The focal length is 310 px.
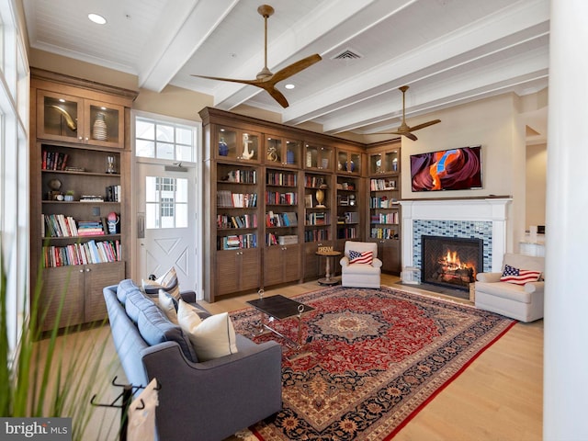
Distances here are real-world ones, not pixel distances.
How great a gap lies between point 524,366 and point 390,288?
270cm

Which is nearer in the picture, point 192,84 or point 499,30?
point 499,30

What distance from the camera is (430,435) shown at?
6.63 feet

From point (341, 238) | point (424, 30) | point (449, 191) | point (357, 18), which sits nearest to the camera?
point (357, 18)

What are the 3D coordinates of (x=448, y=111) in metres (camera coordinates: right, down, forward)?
(2.77, -1.95, 5.53)

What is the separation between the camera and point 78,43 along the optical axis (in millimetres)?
3588

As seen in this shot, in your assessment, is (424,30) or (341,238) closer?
(424,30)

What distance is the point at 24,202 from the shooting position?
10.2 ft

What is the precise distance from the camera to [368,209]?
715 cm

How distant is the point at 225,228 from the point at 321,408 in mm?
3377

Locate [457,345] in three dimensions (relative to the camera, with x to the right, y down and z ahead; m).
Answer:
(1.74, 1.33, 3.27)

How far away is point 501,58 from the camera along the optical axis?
3.73 m

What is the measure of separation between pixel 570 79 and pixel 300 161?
5090mm

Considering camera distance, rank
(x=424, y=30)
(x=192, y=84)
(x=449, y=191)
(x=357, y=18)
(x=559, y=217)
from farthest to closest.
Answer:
(x=449, y=191), (x=192, y=84), (x=424, y=30), (x=357, y=18), (x=559, y=217)

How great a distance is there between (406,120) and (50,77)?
18.6 feet

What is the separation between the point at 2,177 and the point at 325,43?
317cm

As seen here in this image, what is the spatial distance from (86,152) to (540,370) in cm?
548

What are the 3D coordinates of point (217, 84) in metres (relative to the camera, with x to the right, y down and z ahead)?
(-1.17, -2.09, 4.73)

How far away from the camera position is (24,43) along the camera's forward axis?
2916 mm

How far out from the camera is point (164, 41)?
320cm

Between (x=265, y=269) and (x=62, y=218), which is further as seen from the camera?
(x=265, y=269)

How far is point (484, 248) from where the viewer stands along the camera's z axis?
5.11 m

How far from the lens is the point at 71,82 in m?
3.58
